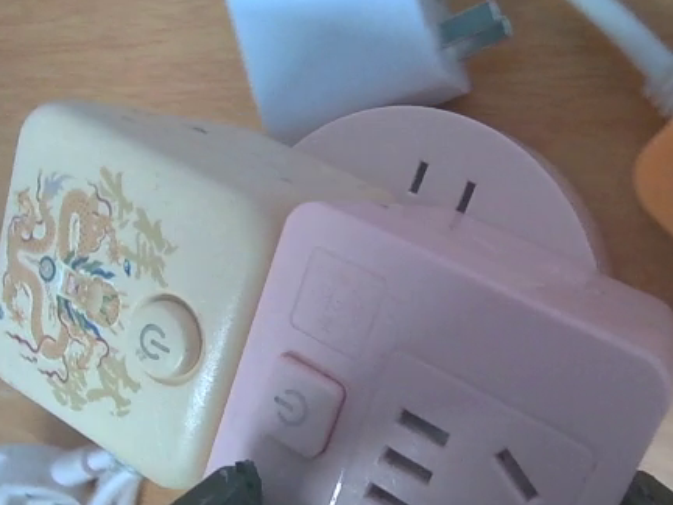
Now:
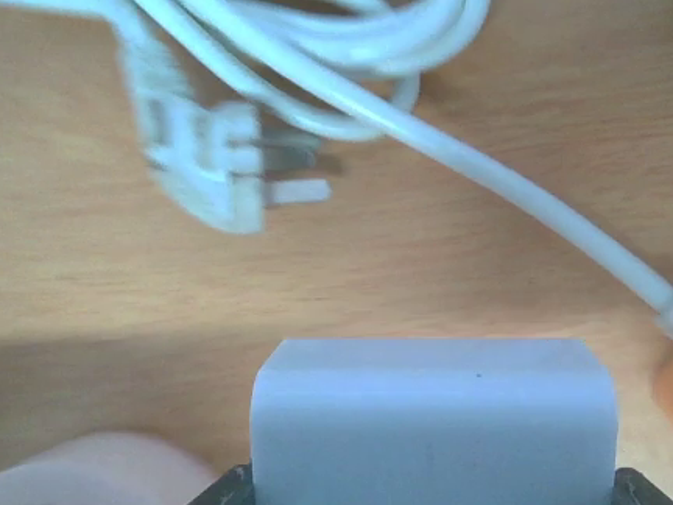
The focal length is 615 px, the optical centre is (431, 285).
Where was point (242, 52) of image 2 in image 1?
out of view
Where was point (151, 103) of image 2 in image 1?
out of view
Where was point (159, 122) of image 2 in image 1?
out of view
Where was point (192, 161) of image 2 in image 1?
out of view
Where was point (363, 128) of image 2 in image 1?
out of view
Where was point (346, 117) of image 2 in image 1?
out of view
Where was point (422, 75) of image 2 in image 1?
out of view
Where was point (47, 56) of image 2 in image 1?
out of view
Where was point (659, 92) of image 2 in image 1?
out of view
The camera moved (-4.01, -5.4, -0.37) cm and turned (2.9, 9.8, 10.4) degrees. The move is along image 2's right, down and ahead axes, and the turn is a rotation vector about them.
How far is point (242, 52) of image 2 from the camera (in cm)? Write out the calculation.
Match in image 1: out of view, so can't triangulate
Depth by eye ≈ 16.2 cm
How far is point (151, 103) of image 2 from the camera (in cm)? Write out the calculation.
Match in image 1: out of view, so can't triangulate
Depth by eye ≈ 15.8 cm
